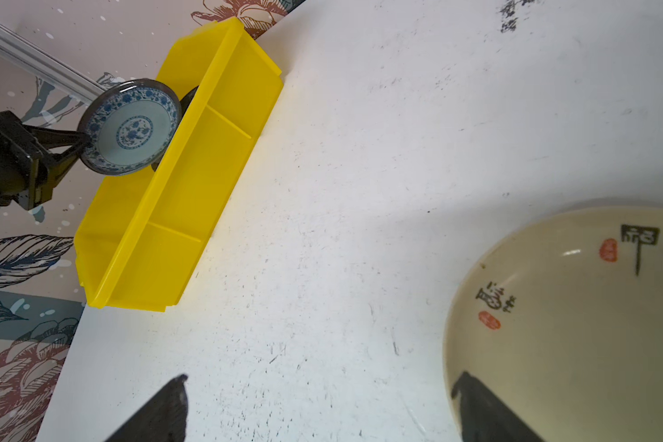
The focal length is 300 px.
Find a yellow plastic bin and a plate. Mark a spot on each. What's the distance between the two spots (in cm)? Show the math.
Yellow plastic bin: pixel (150, 219), depth: about 35.4 cm
Plate: pixel (129, 122), depth: about 43.4 cm
Offset in the image plane: about 15.1 cm
Depth offset = 43.4 - 35.4 = 8.0 cm
Distance = sqrt(offset in the image plane^2 + depth offset^2) = sqrt(15.1^2 + 8.0^2) = 17.1 cm
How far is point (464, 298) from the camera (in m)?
0.18
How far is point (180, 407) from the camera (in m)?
0.09
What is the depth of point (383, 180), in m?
0.27
